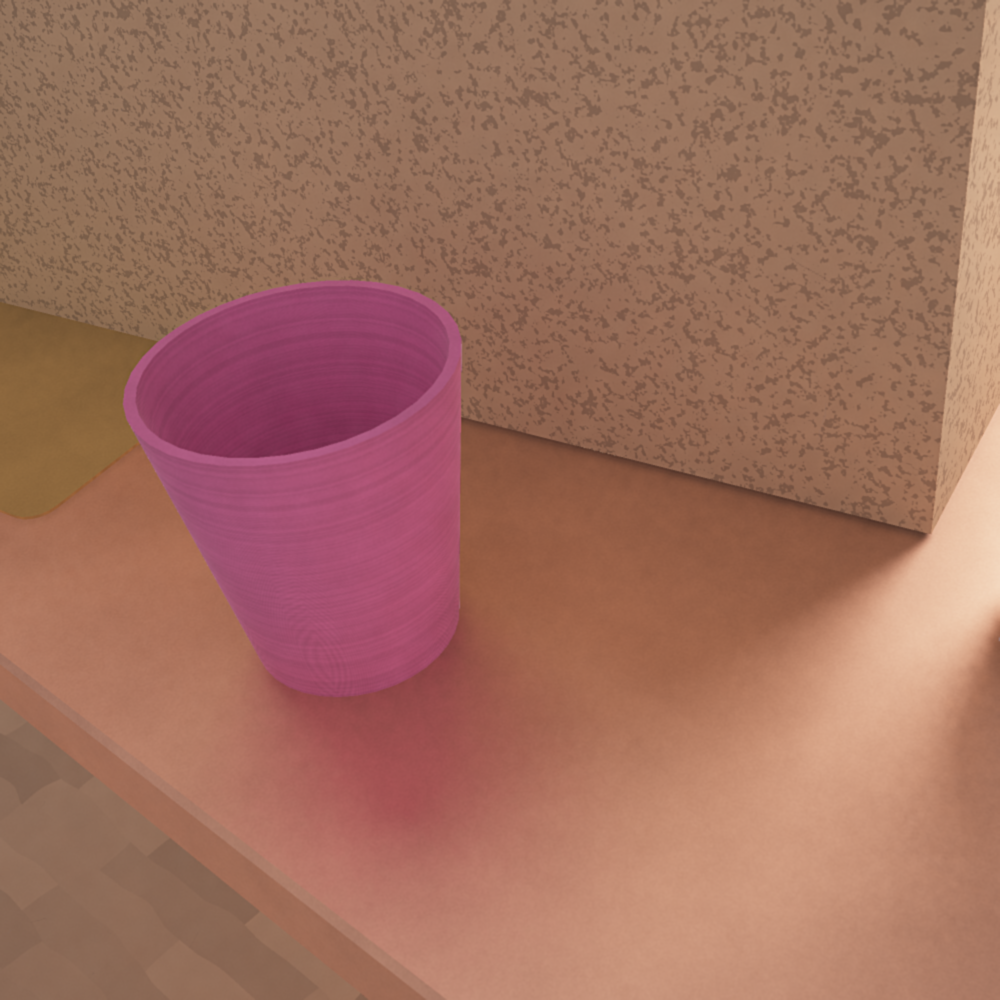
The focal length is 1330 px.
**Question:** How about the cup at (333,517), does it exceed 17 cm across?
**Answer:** Nope

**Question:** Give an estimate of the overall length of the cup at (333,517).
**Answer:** 11.0 cm

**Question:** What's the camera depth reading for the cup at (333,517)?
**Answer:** 31.0 cm

